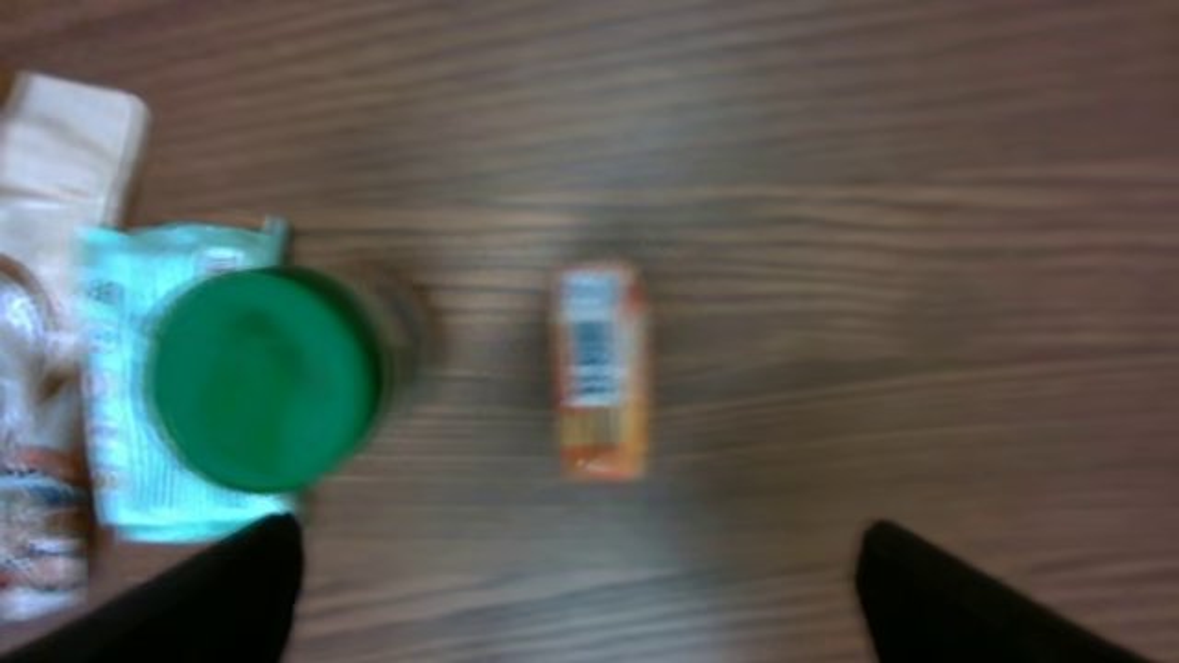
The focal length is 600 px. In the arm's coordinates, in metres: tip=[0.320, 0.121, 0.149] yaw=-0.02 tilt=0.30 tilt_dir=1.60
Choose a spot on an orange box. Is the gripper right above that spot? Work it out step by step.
Orange box: at (599, 315)
Where the gripper would land: (590, 394)
Offset right in the picture ≈ 0.002 m
Offset up in the picture ≈ 0.026 m
Picture right, in the arm's axes = (cos(yaw), sin(yaw)) = (cos(-0.02), sin(-0.02)) = (1.000, -0.020)
Picture up, in the arm's axes = (-sin(yaw), cos(yaw)) = (0.020, 1.000)
Move = offset right · picture right + offset up · picture up = 0.002 · (1.000, -0.020) + 0.026 · (0.020, 1.000) = (0.003, 0.026) m
Goal = tip + move = (0.320, 0.121) + (0.003, 0.026) = (0.323, 0.147) m
Length of the move = √(0.003² + 0.026²) = 0.026 m
Lined up (within 0.02 m)? 0.026 ≥ 0.02, so no
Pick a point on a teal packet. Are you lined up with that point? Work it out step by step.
Teal packet: at (166, 507)
Where the gripper would land: (590, 394)
Offset right in the picture ≈ -0.168 m
Offset up in the picture ≈ -0.055 m
Picture right, in the arm's axes = (cos(yaw), sin(yaw)) = (cos(-0.02), sin(-0.02)) = (1.000, -0.020)
Picture up, in the arm's axes = (-sin(yaw), cos(yaw)) = (0.020, 1.000)
Move = offset right · picture right + offset up · picture up = -0.168 · (1.000, -0.020) + (-0.055) · (0.020, 1.000) = (-0.169, -0.052) m
Goal = tip + move = (0.320, 0.121) + (-0.169, -0.052) = (0.151, 0.069) m
Length of the move = √((-0.169)² + (-0.052)²) = 0.177 m
Lined up (within 0.02 m)? 0.177 ≥ 0.02, so no
